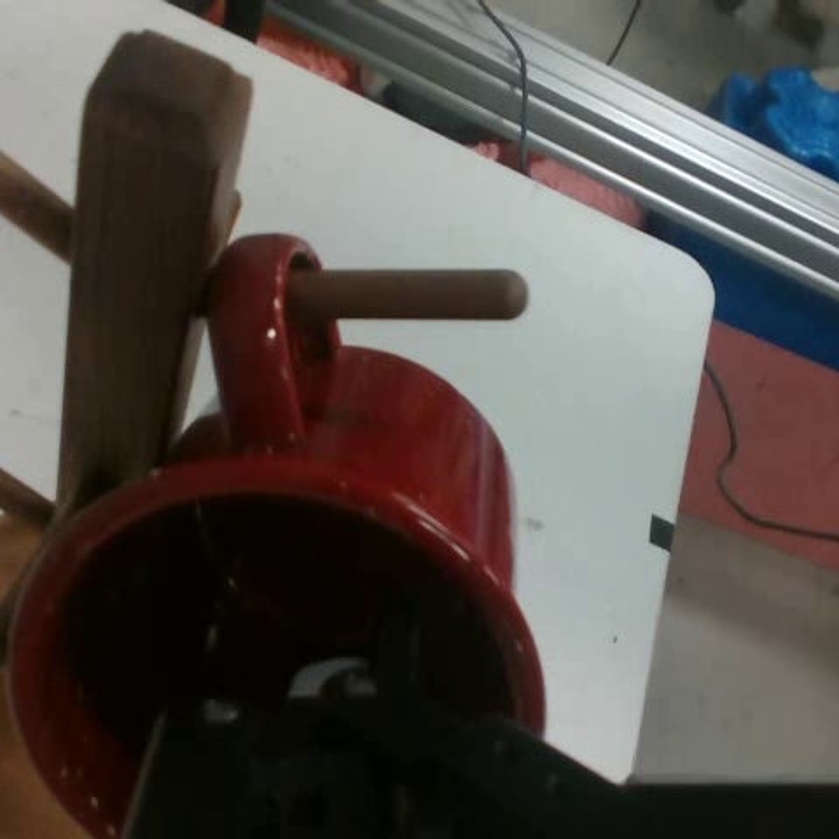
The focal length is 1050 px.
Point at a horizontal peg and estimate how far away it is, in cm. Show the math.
Position in the image: (415, 296)
Edge pixels: (287, 295), (528, 295)
Size in the image = 528 - 287 = 241 px
Real size ~ 4.6 cm
Distance = focal length * real size / size in the image = 1050 * 4.6 / 241 = 20.0 cm
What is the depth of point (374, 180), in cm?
62.9
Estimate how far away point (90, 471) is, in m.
0.245
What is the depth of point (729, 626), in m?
1.251
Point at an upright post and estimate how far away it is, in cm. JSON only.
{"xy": [142, 243], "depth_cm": 18.8}
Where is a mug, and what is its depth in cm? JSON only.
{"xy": [256, 339], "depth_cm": 19.5}
